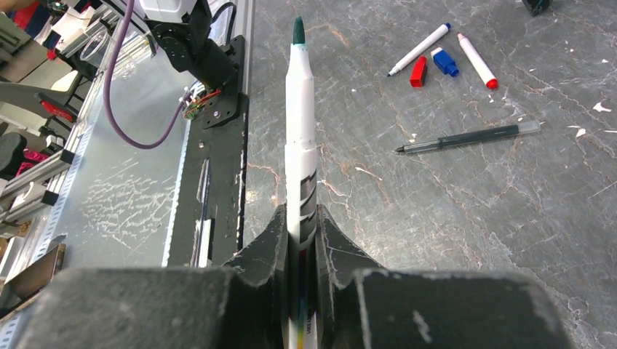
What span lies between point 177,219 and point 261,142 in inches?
6.25

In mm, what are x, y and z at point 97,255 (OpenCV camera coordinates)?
(-331, 127, 494)

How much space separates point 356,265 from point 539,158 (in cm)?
24.5

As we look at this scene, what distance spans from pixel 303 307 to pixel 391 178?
0.22 metres

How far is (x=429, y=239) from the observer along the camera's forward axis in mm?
263

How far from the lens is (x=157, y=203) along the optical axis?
0.47 meters

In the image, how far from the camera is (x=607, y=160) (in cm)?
22.6

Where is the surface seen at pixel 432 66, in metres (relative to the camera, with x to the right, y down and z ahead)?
(0.136, -0.118, 0.340)

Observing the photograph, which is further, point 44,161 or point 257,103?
point 44,161

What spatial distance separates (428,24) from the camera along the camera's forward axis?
1.214 ft

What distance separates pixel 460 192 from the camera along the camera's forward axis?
26.7 centimetres

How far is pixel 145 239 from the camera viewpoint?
45.1cm

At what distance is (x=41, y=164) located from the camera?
2.417ft

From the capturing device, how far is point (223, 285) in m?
0.04

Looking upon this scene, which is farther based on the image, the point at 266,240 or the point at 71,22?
the point at 71,22

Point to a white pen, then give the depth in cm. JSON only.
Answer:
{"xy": [300, 109], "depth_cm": 9.1}

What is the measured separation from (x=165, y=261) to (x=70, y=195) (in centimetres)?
38.6

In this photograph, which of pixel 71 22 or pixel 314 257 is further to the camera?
pixel 71 22
